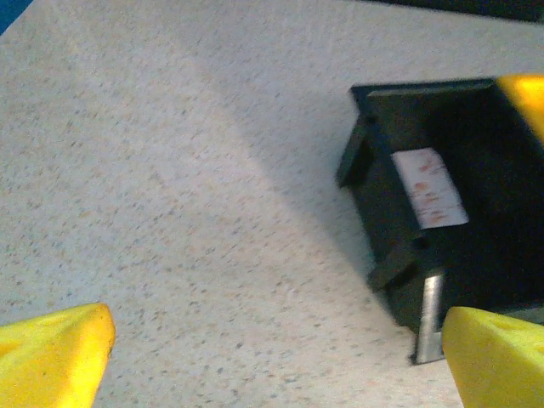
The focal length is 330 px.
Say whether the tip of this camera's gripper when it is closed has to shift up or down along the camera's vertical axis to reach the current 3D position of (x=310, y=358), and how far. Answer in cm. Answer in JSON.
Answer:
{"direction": "down", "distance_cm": 6.7}

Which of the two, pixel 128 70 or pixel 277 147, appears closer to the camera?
pixel 277 147

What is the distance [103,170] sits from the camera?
0.280 m

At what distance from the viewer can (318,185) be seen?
0.937 feet

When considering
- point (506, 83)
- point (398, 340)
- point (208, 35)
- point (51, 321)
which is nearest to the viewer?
point (51, 321)

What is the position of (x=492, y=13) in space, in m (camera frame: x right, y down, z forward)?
(0.299, -0.258, 0.444)

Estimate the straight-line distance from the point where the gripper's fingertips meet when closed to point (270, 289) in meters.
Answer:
0.147

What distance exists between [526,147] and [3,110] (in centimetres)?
43.8

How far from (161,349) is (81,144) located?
0.195 meters

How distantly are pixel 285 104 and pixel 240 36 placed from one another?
123 millimetres

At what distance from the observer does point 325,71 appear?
14.31 inches

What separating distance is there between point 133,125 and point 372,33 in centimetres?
30.6

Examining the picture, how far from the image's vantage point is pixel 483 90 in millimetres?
250

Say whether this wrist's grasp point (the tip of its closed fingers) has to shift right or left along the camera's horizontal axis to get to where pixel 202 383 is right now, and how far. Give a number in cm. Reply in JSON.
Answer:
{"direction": "left", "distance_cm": 4.4}

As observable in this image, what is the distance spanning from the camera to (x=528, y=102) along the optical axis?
24.0 cm

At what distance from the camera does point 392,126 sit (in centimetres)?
26.8

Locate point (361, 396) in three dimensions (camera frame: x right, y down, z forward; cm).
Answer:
(5.6, 12.1, 20.6)

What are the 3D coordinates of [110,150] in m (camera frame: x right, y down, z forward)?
(-0.142, -0.047, 0.291)

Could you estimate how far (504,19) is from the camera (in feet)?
1.466

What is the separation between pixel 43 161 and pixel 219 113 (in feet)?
0.523

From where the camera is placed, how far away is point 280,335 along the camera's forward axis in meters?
0.222

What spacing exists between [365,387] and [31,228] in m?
0.265

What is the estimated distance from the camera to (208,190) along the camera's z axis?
276mm

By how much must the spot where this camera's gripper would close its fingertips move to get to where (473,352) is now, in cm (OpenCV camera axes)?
(4.8, 0.2, -1.3)

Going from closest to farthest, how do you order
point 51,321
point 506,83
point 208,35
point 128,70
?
point 51,321, point 506,83, point 128,70, point 208,35

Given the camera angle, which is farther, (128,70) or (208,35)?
(208,35)
